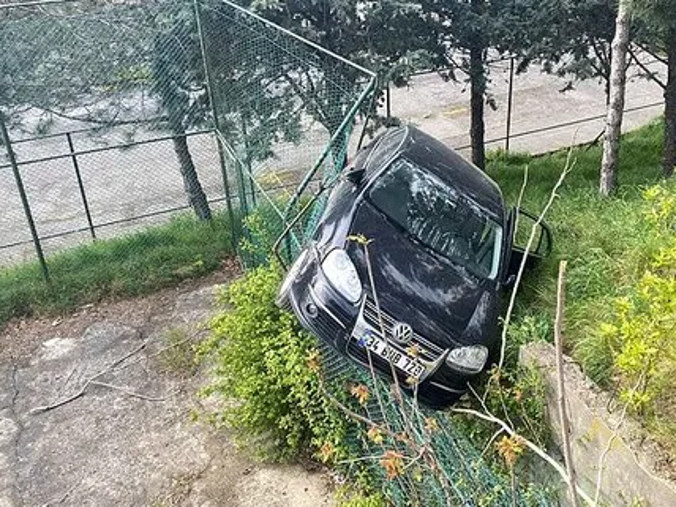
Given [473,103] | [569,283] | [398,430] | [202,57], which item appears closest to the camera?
[398,430]

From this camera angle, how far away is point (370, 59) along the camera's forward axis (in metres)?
7.46

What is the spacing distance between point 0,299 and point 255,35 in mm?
3440

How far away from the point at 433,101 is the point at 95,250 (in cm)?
1024

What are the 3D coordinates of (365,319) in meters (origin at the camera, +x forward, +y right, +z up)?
(4.02, 0.16, -0.37)

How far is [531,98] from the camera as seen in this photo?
16075mm

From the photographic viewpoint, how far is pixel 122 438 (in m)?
5.29

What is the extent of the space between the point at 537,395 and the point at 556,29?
18.2 ft

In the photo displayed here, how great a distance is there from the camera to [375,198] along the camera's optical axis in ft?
15.1

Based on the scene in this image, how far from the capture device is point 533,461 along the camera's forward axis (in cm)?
370

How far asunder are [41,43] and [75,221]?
4.38 metres

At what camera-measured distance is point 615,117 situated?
20.4 ft

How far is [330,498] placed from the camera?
15.0ft

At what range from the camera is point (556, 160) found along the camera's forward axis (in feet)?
33.5

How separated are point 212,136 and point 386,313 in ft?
14.2

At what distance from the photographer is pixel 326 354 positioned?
14.7 ft

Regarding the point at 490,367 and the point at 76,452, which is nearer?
the point at 490,367

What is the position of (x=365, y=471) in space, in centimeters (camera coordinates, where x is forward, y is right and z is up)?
(441, 17, -135)

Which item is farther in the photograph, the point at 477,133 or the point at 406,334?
the point at 477,133

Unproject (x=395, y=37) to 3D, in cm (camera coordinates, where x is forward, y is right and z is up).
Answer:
(768, 63, 235)

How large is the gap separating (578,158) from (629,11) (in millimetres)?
4560

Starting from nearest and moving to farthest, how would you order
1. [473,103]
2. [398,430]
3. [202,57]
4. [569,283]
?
[398,430], [569,283], [202,57], [473,103]

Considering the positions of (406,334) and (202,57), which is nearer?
(406,334)
